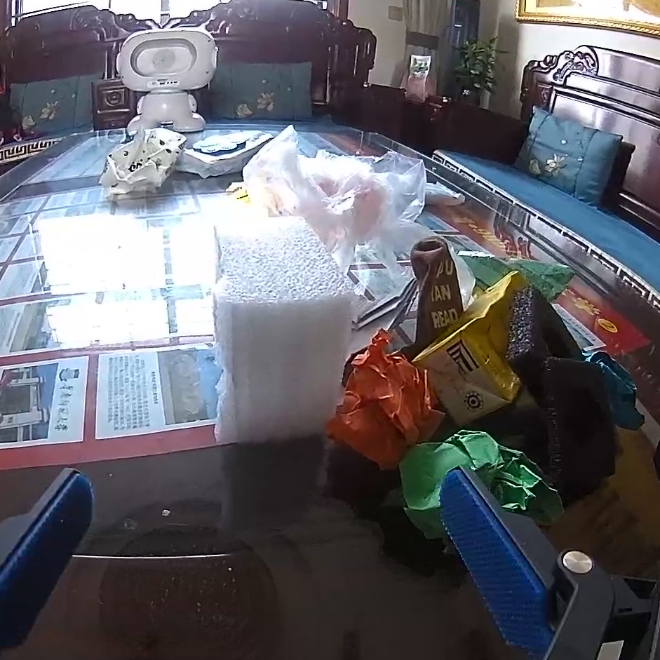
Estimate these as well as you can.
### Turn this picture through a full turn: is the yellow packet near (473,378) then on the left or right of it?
Right

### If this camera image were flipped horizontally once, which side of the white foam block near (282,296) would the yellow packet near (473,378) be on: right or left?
Left

